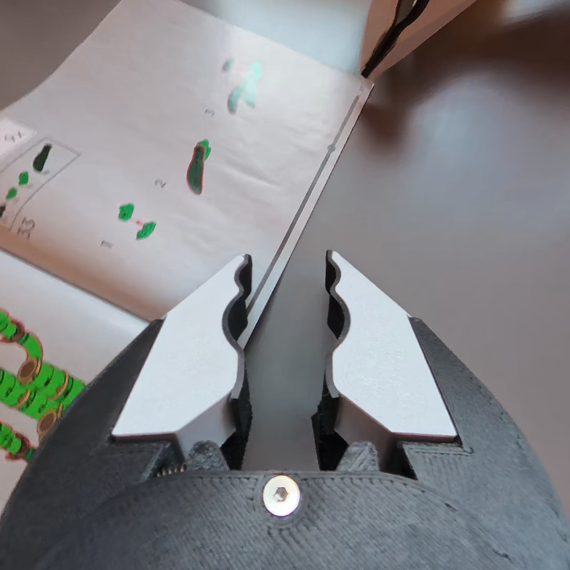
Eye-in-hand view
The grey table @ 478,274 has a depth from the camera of 6.5 in.
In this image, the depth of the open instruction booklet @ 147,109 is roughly 7.2 in.
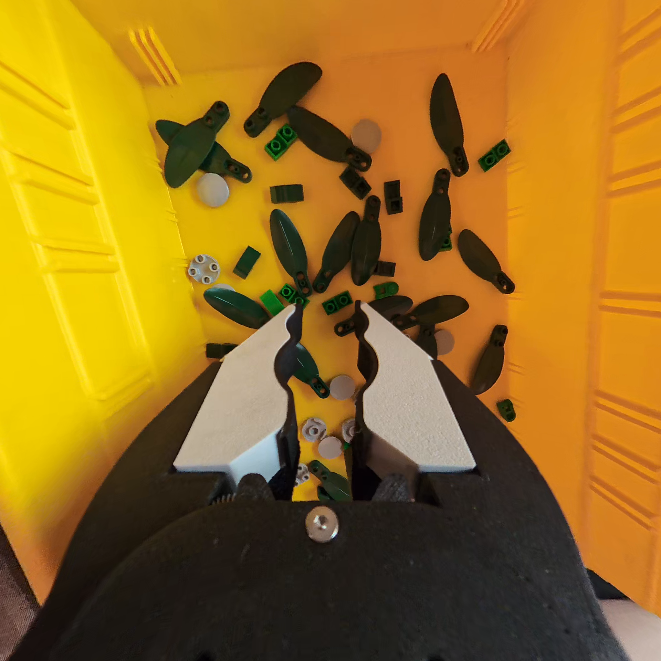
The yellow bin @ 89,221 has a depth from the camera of 3.6 in.
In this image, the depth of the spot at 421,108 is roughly 5.7 in.
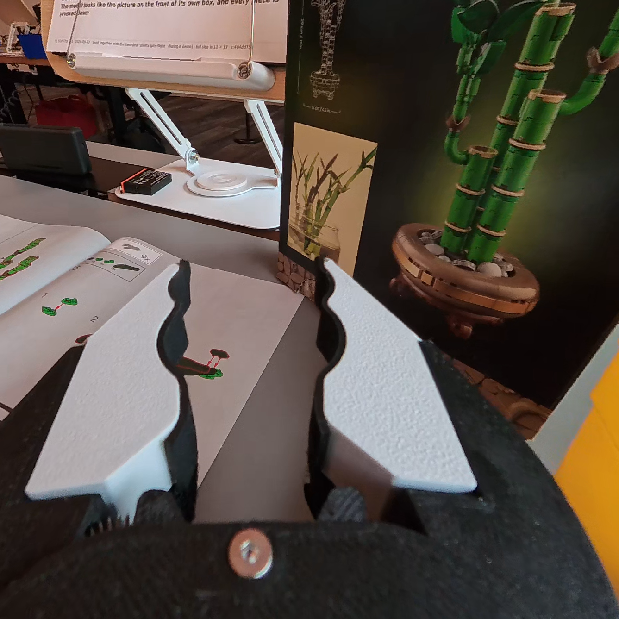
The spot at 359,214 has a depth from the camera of 8.5 in.
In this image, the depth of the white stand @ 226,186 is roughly 16.5 in.
